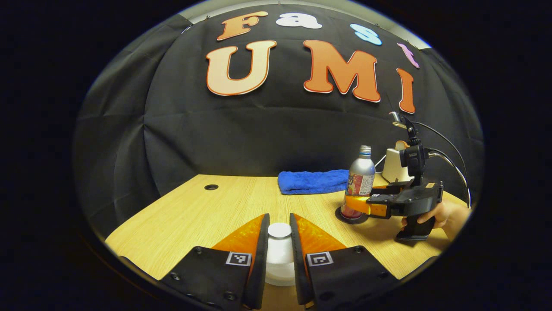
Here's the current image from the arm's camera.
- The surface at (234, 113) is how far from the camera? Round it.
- Roughly 54cm.
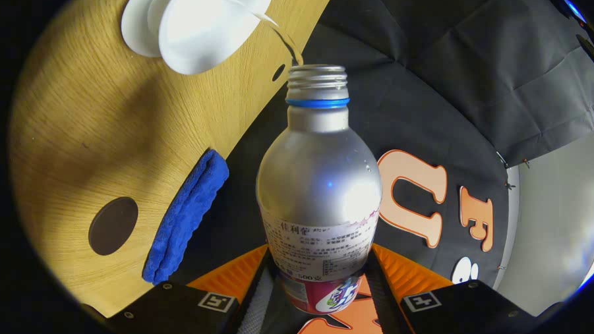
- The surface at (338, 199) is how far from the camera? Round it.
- Roughly 7cm.
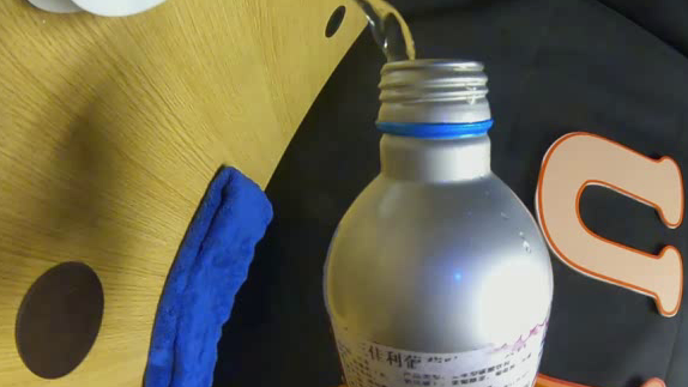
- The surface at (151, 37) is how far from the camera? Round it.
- Roughly 18cm.
